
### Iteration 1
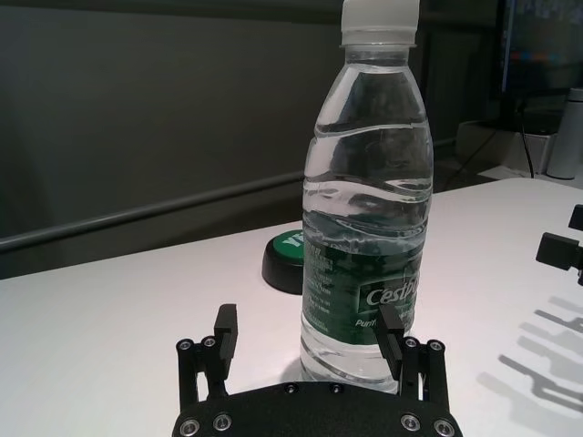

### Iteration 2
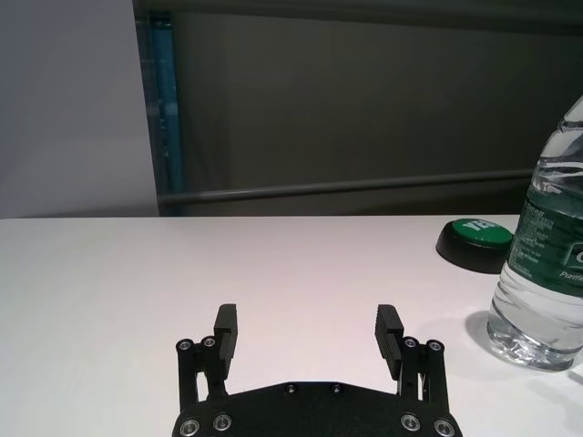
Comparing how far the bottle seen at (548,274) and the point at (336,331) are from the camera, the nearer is the bottle seen at (548,274).
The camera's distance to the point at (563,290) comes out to 24 centimeters.
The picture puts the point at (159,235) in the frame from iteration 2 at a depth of 46 centimeters.
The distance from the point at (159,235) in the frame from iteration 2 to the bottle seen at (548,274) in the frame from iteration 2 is 41 centimeters.
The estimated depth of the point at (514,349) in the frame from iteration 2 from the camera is 27 centimeters.
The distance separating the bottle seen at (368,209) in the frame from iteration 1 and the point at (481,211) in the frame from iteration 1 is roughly 45 centimeters.
